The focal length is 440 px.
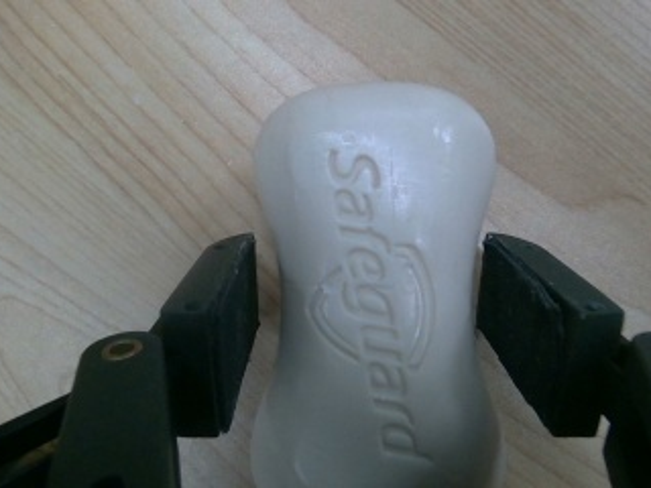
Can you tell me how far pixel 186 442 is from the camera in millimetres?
111

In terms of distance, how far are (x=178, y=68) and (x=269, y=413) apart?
0.09m

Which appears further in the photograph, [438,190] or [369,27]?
[369,27]

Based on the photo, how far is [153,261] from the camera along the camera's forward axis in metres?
0.12

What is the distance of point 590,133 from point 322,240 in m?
0.08

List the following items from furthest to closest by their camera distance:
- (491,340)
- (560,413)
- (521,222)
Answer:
1. (521,222)
2. (491,340)
3. (560,413)

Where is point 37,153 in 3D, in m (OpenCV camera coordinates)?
(-0.077, -0.024, 0.119)

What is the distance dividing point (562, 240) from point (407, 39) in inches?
2.56

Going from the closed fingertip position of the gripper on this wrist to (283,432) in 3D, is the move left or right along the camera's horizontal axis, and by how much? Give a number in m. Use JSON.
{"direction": "left", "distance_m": 0.018}

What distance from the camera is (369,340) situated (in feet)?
0.23

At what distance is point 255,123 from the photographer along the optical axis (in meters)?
0.12

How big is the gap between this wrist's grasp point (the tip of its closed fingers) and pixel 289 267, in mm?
40

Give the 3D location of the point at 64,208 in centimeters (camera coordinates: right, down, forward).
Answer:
(-6.9, -0.9, 11.7)

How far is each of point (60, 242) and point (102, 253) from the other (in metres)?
0.01

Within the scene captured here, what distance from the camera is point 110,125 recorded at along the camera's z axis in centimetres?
11.8

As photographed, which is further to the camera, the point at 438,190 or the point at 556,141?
the point at 556,141

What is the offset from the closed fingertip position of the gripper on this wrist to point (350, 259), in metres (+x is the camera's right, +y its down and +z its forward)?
(-0.007, -0.004, -0.041)

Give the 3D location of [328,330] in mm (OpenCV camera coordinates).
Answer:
(1, 14, 71)

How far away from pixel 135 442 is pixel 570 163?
0.11m

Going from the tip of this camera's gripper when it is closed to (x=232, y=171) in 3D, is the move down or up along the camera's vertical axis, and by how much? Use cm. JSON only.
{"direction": "up", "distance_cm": 2.5}

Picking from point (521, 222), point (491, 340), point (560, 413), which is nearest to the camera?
point (560, 413)

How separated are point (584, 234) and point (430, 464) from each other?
73mm

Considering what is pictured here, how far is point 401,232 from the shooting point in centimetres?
7.1

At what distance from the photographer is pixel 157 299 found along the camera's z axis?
0.11 meters

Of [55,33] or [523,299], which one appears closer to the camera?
[523,299]

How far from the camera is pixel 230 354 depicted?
0.07 metres

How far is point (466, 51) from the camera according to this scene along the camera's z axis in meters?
0.11
